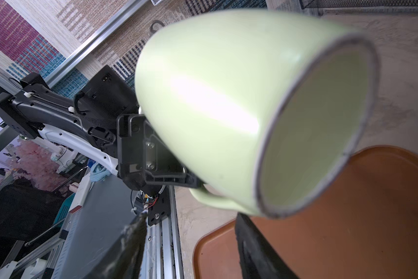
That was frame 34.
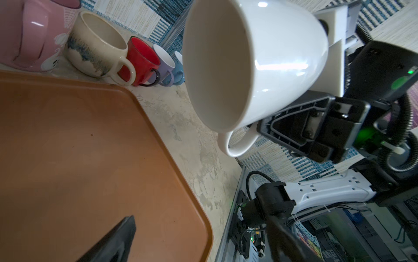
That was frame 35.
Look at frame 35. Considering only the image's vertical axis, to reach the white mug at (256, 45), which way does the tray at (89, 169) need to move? up
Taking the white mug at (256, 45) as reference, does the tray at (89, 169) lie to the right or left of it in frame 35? left
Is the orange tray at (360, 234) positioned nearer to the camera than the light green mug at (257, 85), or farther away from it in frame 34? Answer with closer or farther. farther
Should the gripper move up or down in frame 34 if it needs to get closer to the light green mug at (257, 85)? up
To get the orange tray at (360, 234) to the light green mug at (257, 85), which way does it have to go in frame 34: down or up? up
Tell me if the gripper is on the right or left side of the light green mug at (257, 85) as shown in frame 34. left
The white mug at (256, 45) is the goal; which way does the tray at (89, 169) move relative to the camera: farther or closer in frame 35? closer
